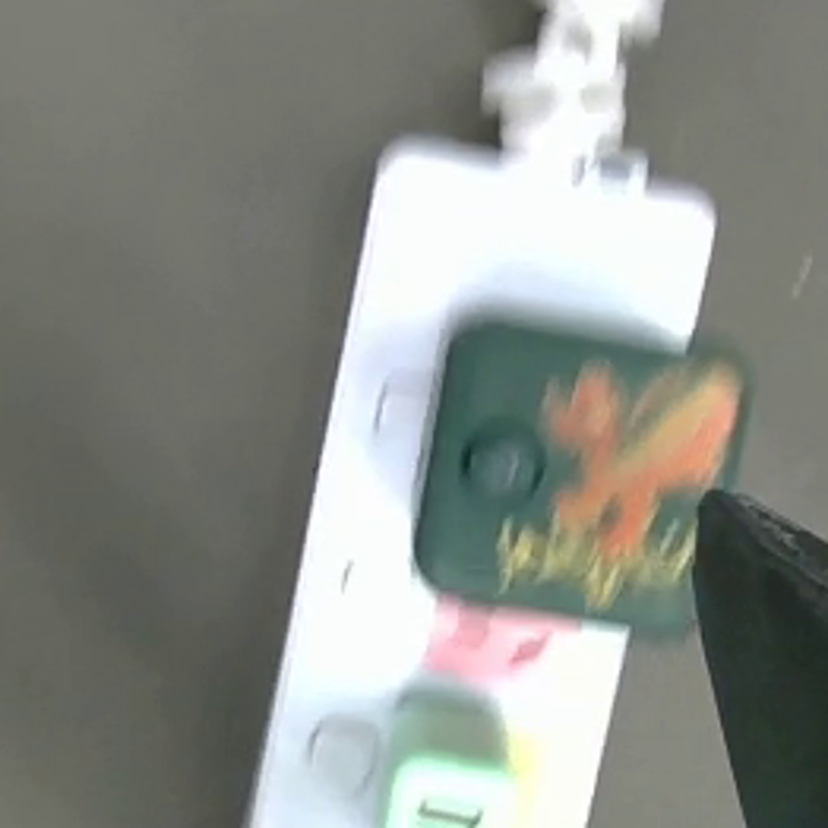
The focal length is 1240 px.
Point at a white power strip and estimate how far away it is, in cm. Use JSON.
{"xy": [478, 232], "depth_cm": 29.0}
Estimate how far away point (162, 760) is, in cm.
33.0
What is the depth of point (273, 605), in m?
0.326
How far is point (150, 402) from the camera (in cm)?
32.6
